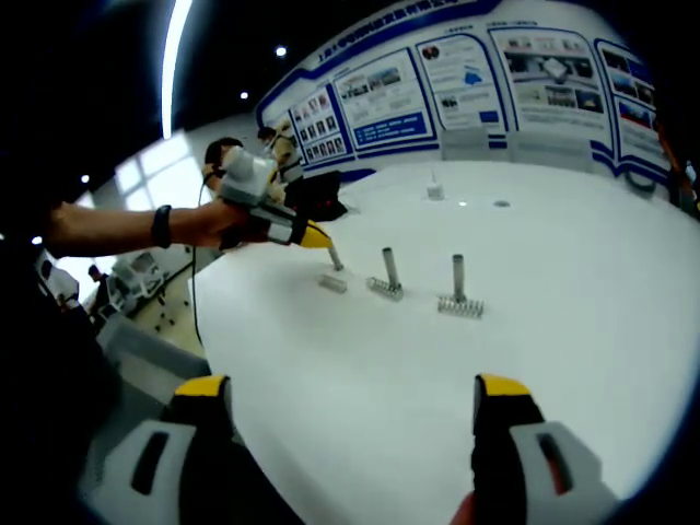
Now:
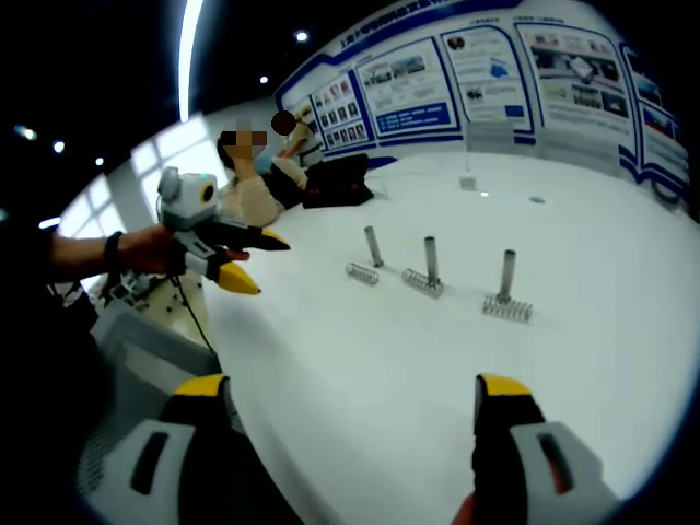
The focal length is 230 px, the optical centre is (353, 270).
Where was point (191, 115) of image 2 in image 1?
[174, 132]
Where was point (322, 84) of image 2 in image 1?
[300, 99]
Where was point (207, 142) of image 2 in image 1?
[190, 159]
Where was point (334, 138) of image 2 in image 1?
[313, 152]
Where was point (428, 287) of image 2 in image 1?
[389, 292]
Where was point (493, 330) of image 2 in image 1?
[446, 327]
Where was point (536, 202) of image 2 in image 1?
[500, 207]
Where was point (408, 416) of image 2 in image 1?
[369, 402]
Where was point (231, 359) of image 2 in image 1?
[220, 366]
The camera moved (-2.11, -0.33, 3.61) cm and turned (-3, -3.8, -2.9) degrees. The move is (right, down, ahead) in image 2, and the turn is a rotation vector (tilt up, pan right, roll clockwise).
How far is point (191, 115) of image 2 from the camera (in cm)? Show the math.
In image 1: (174, 132)
Lens distortion: too large to triangulate
Estimated depth ≈ 269.6 cm
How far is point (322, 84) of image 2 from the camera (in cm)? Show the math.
In image 1: (300, 99)
Lens distortion: too large to triangulate
Estimated depth ≈ 257.3 cm
